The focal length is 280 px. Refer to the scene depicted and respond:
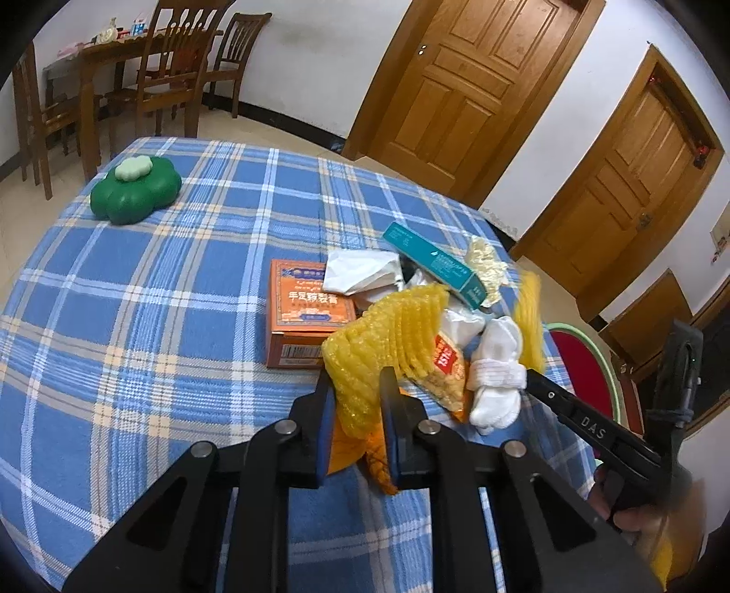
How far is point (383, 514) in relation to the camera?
0.12 metres

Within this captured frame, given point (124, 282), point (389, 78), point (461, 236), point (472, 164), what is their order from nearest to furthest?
point (124, 282) < point (461, 236) < point (389, 78) < point (472, 164)

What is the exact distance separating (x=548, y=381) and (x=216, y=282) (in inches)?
10.35

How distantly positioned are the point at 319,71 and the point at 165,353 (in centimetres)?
202.5

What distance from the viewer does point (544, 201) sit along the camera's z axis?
56.15 inches

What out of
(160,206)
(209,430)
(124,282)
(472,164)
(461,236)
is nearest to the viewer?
(209,430)

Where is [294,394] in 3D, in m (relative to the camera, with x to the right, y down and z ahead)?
(-0.038, 0.053, 0.153)

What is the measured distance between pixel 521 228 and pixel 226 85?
250.9 centimetres

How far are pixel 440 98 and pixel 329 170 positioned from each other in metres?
1.72

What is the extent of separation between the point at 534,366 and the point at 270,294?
0.685ft

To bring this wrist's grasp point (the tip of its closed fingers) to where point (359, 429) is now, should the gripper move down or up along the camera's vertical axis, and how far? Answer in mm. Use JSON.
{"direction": "down", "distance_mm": 22}

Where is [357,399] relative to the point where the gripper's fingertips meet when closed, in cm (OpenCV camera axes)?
(-0.2, 0.5, -2.1)

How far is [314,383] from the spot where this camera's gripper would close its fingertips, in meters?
0.04

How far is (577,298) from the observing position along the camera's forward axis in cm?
190.2

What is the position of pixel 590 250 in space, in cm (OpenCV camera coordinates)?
(179.7, -40.6, 163.2)

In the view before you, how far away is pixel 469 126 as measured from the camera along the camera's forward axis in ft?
4.92

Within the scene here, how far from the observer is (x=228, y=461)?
6.2cm

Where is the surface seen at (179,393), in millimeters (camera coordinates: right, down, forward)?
(-100, 51, 125)

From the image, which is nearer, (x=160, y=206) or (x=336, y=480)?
(x=336, y=480)

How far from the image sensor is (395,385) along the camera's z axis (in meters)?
0.10

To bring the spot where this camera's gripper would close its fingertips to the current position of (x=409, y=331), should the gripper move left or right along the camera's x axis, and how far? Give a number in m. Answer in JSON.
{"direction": "right", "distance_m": 0.022}

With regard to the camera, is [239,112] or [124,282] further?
[239,112]

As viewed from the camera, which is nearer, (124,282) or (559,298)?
(124,282)

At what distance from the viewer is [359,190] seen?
32.9 cm

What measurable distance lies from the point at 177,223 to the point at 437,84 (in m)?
1.93

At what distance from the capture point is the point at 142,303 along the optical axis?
14.4cm

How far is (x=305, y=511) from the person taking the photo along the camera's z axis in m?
0.11
